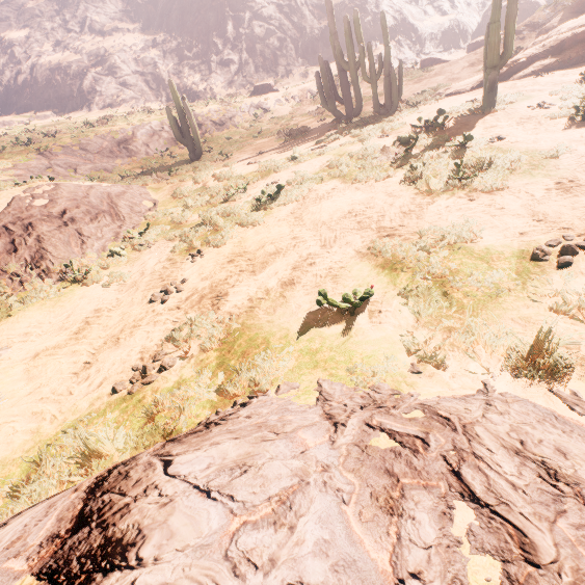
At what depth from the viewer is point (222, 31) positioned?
45218mm

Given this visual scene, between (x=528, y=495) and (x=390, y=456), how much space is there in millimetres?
544

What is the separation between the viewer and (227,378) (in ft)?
12.7

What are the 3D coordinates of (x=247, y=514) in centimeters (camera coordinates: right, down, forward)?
(-14, 70, 103)

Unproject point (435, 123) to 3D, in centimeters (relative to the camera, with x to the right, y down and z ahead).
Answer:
(456, -538, 1072)

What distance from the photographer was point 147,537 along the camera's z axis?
0.95m

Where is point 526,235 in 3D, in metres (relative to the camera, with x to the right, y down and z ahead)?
(3.31, -0.80, 4.72)

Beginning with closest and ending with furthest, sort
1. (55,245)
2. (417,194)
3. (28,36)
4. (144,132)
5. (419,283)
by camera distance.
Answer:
(419,283)
(417,194)
(55,245)
(144,132)
(28,36)

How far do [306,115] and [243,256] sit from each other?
22.9 m

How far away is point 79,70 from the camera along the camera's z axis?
148 ft

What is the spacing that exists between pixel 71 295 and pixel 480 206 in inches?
345

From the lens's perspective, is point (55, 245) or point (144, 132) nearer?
point (55, 245)

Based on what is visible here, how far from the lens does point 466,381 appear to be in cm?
275

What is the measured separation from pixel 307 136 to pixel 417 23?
34787 millimetres

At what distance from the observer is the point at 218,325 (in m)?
4.79

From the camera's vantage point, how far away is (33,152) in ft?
66.2

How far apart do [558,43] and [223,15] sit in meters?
46.5

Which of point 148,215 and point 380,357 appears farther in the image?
point 148,215

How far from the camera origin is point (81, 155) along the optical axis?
21482mm

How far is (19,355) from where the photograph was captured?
544cm

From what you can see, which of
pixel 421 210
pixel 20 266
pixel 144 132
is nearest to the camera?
pixel 421 210

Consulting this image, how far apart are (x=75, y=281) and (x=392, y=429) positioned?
9.10 m

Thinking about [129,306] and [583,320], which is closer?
[583,320]
